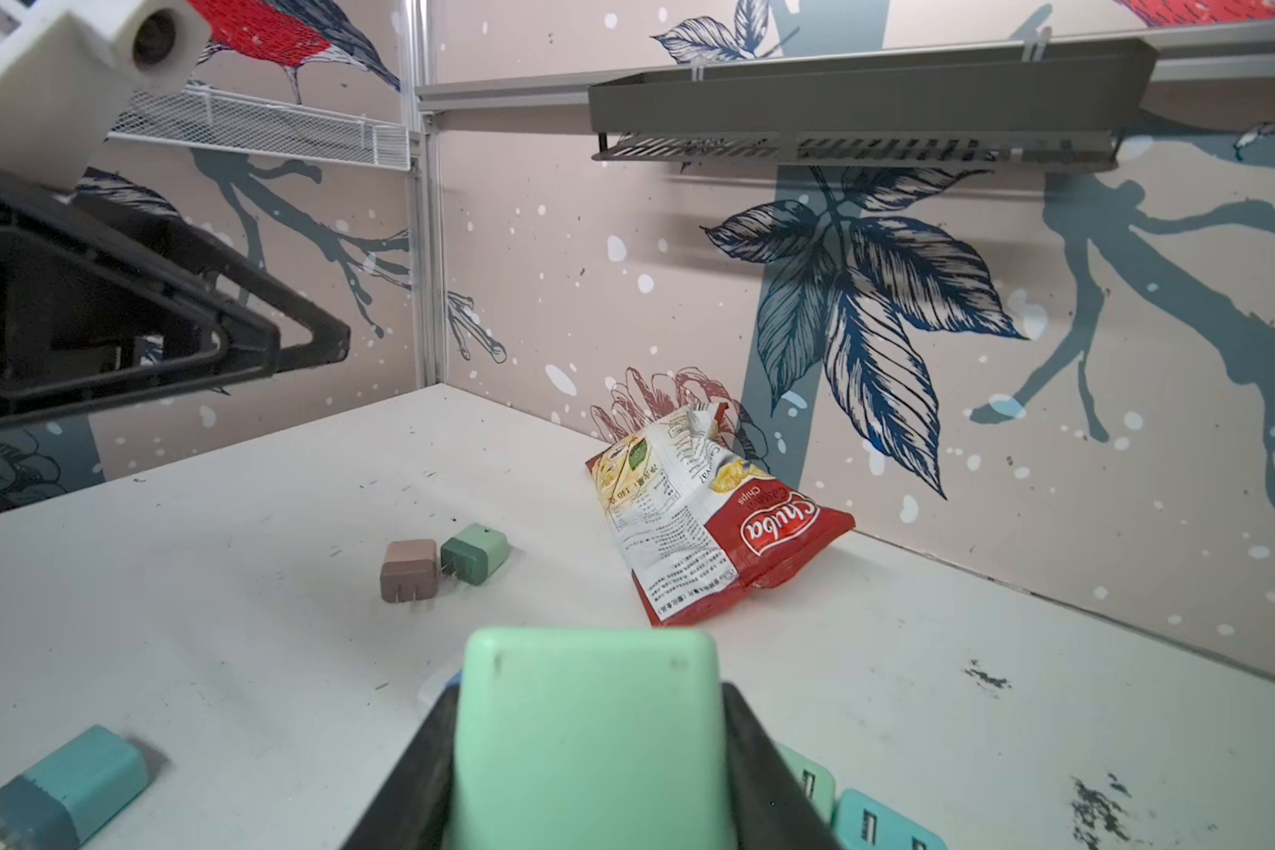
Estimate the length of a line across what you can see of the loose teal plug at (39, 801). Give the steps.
Real span: about 4.5 cm
Endpoints: (18, 775), (77, 846)
Span in pixels = sqrt((77 - 18)^2 + (846 - 775)^2) = 92 px
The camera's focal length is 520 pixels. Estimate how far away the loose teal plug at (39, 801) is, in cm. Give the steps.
Depth = focal length * real span / span in pixels = 520 * 4.5 / 92 = 25.4 cm
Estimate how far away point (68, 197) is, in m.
0.167
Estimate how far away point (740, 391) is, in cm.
65.0
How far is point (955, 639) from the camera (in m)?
0.423
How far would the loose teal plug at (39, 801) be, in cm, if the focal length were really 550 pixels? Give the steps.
Depth = focal length * real span / span in pixels = 550 * 4.5 / 92 = 26.9 cm
